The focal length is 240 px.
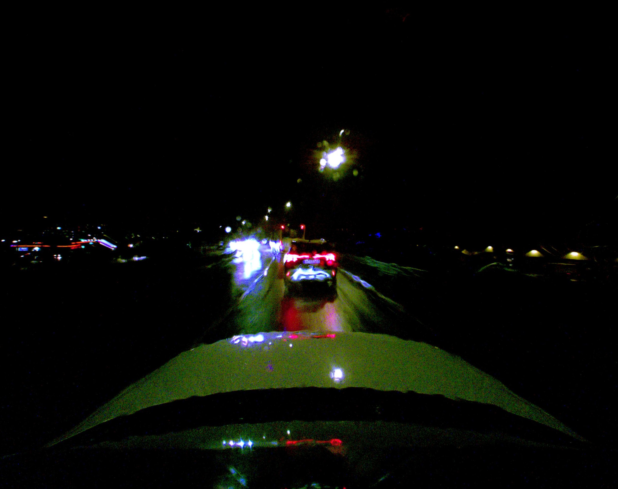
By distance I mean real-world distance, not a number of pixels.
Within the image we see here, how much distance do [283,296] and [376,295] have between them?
8.62ft

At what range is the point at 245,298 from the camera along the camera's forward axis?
663cm

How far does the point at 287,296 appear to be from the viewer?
281 inches

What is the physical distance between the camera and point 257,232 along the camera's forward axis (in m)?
75.6

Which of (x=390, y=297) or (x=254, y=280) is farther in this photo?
(x=254, y=280)

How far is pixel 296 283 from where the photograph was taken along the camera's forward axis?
7054 mm

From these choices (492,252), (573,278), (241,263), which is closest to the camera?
(573,278)

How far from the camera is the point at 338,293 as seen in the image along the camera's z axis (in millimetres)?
7026

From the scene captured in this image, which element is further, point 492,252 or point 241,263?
point 241,263

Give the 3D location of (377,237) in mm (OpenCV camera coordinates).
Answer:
(16278, -1744, 57847)

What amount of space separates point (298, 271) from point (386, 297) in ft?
8.19

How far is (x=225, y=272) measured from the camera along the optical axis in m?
11.9

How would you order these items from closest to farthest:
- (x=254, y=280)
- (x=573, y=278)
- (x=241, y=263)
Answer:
1. (x=573, y=278)
2. (x=254, y=280)
3. (x=241, y=263)

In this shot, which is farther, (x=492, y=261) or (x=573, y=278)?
(x=492, y=261)

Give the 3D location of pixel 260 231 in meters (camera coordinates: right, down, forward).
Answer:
(-15.17, -3.84, 75.84)

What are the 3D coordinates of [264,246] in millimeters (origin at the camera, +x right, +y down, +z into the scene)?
(-11164, 511, 60638)

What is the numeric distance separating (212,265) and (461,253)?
13.2 metres

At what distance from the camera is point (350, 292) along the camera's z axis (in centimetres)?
697

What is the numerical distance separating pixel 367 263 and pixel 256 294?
4.91 meters

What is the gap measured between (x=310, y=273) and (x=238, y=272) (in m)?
5.95

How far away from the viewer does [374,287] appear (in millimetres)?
7317

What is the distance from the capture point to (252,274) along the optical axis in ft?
36.5

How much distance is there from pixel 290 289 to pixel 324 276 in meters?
1.06
